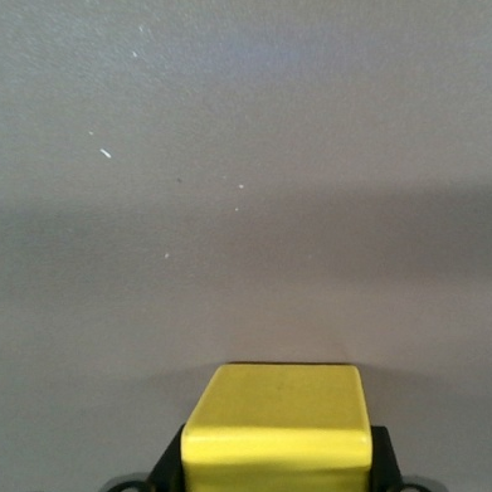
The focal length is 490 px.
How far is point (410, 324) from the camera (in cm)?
16.9
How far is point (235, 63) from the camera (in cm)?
14.6
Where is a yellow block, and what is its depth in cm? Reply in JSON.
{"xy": [278, 434], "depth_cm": 13.4}
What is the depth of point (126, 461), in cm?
18.7
